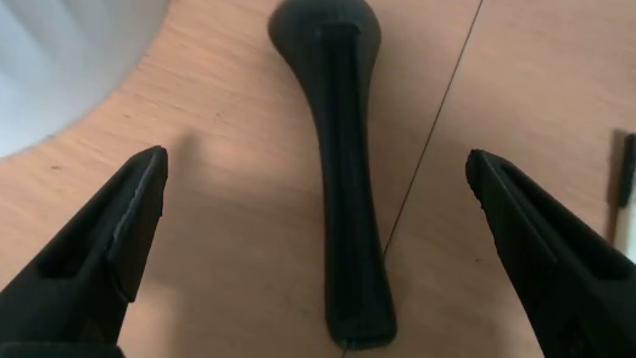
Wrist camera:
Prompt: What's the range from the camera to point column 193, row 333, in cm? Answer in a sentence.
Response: In camera coordinates, point column 193, row 333 has a depth of 14.5 cm.

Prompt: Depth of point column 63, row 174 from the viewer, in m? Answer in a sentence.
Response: Measured from the camera, point column 63, row 174 is 0.157 m away.

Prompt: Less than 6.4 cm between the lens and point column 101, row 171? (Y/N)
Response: N

